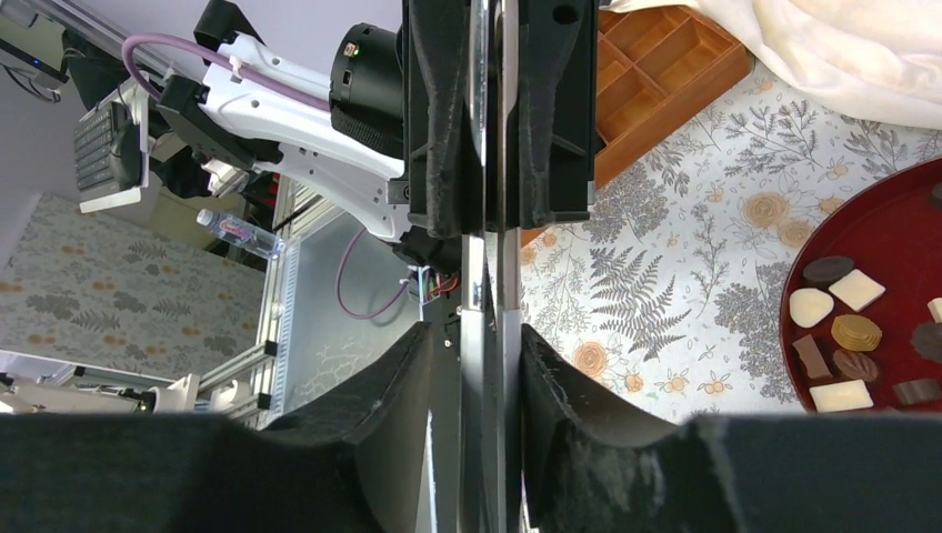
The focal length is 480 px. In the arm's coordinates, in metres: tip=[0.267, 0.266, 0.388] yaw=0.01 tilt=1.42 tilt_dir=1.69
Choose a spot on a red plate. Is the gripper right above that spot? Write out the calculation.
Red plate: pixel (881, 230)
Spot straight below the gripper: (732, 463)
Offset right in the image ≈ 0.164 m
Offset up in the image ≈ 0.175 m
Image right, in the arm's axes = (cos(yaw), sin(yaw)) = (cos(0.01), sin(0.01)) = (1.000, 0.010)
Image up, in the arm's axes = (-sin(yaw), cos(yaw)) = (-0.010, 1.000)
Move = offset right × image right + offset up × image up = 0.164 × (1.000, 0.010) + 0.175 × (-0.010, 1.000) = (0.162, 0.177) m
New position = tip + move = (0.267, 0.266) + (0.162, 0.177) = (0.429, 0.443) m
Distance to move = √(0.162² + 0.177²) = 0.240 m
Lined up (within 0.02 m)? 0.240 ≥ 0.02, so no
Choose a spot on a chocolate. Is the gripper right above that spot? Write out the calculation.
Chocolate: pixel (805, 347)
Spot straight below the gripper: (732, 463)
Offset right in the image ≈ 0.081 m
Offset up in the image ≈ 0.082 m
Image right, in the arm's axes = (cos(yaw), sin(yaw)) = (cos(0.01), sin(0.01)) = (1.000, 0.010)
Image up, in the arm's axes = (-sin(yaw), cos(yaw)) = (-0.010, 1.000)
Move = offset right × image right + offset up × image up = 0.081 × (1.000, 0.010) + 0.082 × (-0.010, 1.000) = (0.080, 0.083) m
New position = tip + move = (0.267, 0.266) + (0.080, 0.083) = (0.347, 0.349) m
Distance to move = √(0.080² + 0.083²) = 0.115 m
Lined up (within 0.02 m)? 0.115 ≥ 0.02, so no
